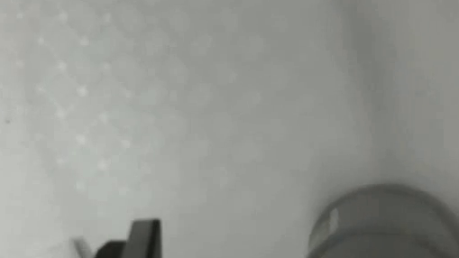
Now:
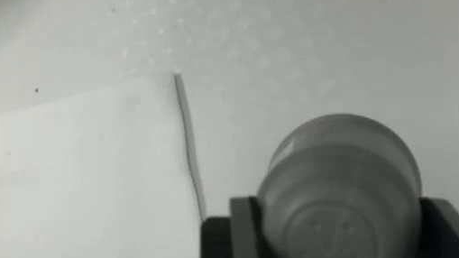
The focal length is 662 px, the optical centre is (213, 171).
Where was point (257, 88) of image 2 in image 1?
[199, 233]
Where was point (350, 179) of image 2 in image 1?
moved
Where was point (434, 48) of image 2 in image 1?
[442, 116]
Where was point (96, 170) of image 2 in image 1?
out of view
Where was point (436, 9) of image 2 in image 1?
[429, 58]
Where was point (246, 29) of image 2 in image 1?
[157, 151]
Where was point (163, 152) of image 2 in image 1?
out of view
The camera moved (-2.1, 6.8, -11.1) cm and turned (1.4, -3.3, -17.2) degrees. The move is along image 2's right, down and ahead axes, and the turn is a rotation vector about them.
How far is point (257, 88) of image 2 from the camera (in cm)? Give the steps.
Same point in image 1: (199, 233)
Lens distortion: small
Corrected for the turn = (199, 233) rotated by (-1.4, 3.3, 17.2) degrees = (216, 248)
Disparity in y = 248 - 88 = 160 px
Pixels from centre = 248 - 171 = 77 px
Depth = (focal length * move down - pixels from centre * move ahead) / disparity = (662 * 6.8 - 77 * (-11.1)) / 160 = (4501.6 - (-854.7)) / 160 = 5356.3 / 160 = 33.5 cm
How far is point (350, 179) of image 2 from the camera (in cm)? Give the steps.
Same point in image 1: it moved, so can't triangulate
Depth by eye: about 15.1 cm
